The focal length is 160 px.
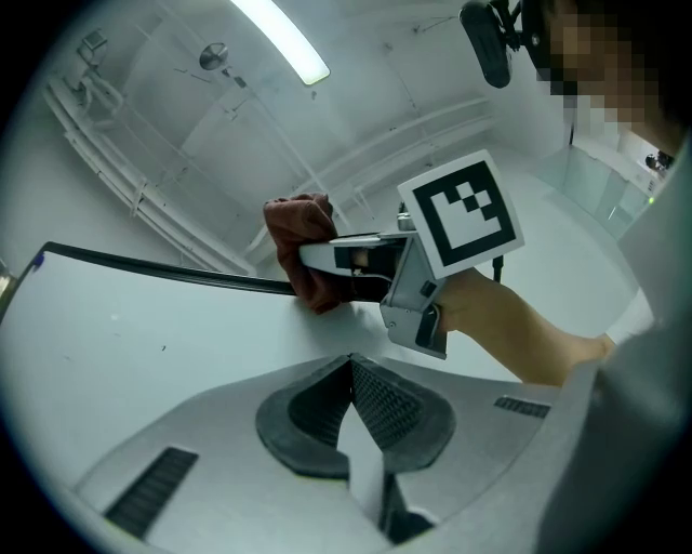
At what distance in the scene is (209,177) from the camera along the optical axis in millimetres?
1490

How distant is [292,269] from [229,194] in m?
2.380

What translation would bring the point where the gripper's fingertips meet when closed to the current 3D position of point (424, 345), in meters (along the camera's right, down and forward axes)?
(0.060, 0.009, 0.019)

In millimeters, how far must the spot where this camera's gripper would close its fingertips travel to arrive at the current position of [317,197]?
159

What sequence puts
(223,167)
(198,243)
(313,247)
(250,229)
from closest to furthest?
1. (313,247)
2. (198,243)
3. (223,167)
4. (250,229)

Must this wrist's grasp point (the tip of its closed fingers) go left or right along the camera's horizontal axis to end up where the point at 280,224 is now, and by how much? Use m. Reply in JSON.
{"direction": "left", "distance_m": 0.076}

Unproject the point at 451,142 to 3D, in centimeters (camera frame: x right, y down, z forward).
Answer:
(122.7, -157.0, 140.4)

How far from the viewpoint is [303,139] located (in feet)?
4.905

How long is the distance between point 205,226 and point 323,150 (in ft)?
5.550

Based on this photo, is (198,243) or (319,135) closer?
(198,243)

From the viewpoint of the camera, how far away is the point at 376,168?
1561 mm

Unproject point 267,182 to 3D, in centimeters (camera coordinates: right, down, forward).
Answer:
(-99.5, -116.4, 175.9)

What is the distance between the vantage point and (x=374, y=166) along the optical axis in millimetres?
1574

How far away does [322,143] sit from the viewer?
1.571m

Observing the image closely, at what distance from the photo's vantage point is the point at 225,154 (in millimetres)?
1370

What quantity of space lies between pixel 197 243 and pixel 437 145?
8.971 feet

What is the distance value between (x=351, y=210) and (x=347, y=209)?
11.0cm

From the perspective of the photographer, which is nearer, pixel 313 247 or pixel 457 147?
pixel 313 247

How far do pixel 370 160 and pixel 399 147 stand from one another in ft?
1.347

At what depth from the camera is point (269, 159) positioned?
1568 mm

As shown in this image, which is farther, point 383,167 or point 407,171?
point 407,171

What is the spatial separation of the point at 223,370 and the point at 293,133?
217.9 centimetres

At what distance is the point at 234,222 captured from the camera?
6.281 ft

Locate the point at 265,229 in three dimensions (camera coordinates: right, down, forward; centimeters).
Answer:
(-89.1, -49.5, 163.4)

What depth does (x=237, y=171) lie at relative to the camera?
156.2cm

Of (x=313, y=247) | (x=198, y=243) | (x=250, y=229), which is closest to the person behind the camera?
(x=313, y=247)
